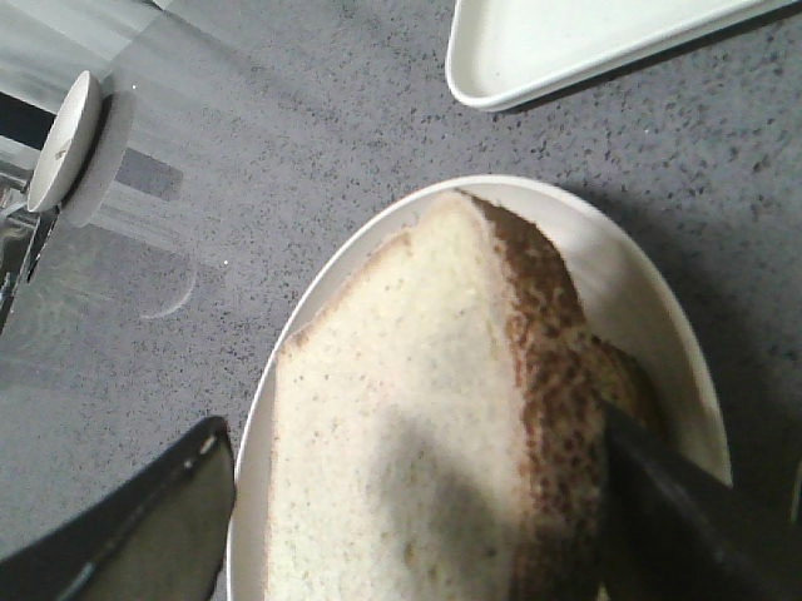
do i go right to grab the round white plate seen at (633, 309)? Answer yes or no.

Yes

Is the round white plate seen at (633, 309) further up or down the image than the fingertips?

Up

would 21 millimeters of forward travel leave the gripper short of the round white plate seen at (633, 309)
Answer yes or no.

Yes

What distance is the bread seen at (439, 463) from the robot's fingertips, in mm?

10

